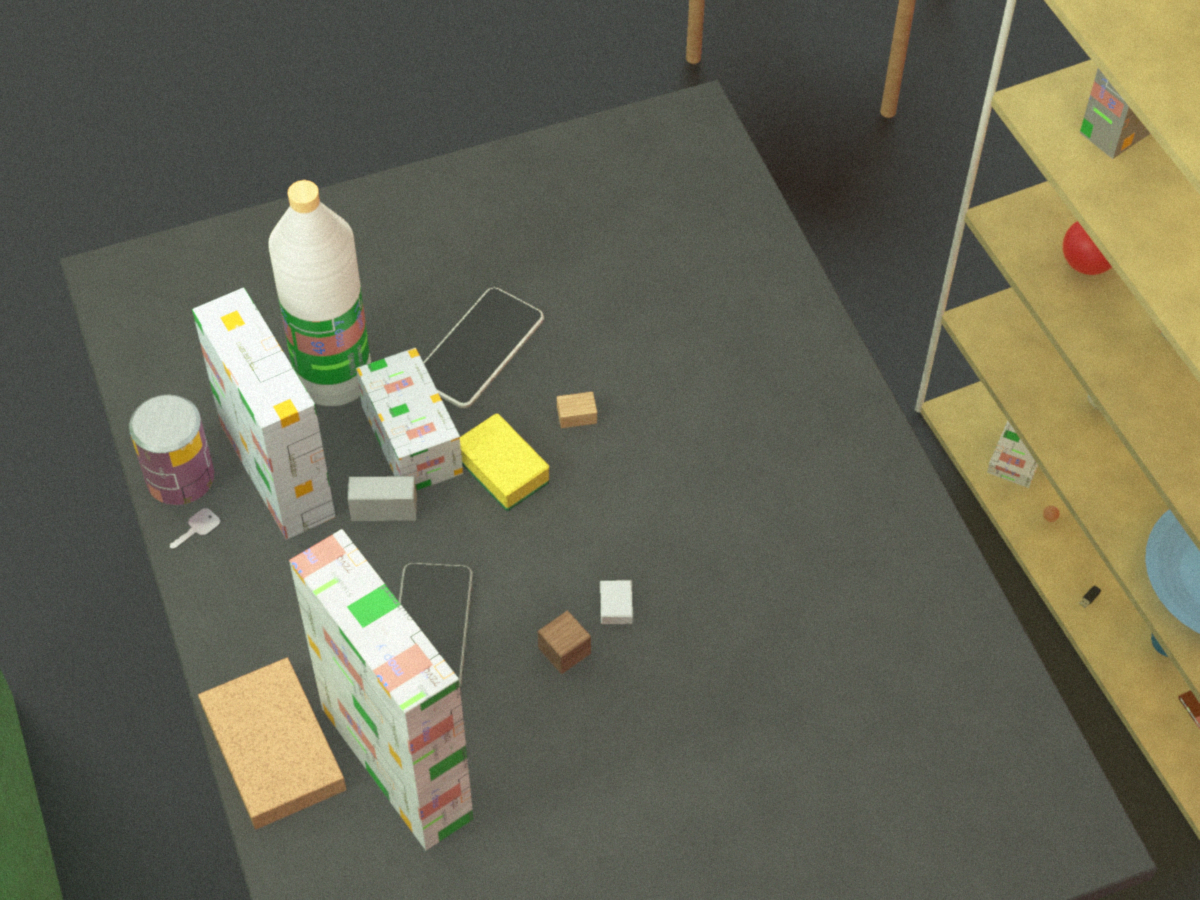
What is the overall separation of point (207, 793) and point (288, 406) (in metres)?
1.183

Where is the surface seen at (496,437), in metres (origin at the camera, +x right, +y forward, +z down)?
(-0.113, 2.295, -0.014)

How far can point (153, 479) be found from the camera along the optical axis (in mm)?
2245

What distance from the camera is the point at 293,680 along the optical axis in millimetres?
2132

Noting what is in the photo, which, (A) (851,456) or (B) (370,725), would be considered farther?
(A) (851,456)

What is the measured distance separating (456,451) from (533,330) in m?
0.215

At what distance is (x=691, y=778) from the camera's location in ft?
6.911

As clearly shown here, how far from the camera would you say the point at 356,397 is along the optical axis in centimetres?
236.4

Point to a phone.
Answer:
(481, 346)

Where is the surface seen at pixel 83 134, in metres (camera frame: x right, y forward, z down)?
(-0.940, 3.843, -0.574)

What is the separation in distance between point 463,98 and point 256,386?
1882 millimetres

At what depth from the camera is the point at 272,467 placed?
84.49 inches

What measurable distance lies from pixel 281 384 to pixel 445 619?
0.301m

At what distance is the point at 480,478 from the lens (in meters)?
2.291

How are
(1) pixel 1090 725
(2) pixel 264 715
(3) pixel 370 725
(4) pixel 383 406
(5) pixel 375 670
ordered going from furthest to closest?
(1) pixel 1090 725, (4) pixel 383 406, (2) pixel 264 715, (3) pixel 370 725, (5) pixel 375 670

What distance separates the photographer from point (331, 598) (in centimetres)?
188.1

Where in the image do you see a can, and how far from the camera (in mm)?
(172, 449), 2196 mm

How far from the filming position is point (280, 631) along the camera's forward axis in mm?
2197

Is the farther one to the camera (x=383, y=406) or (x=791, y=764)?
(x=383, y=406)
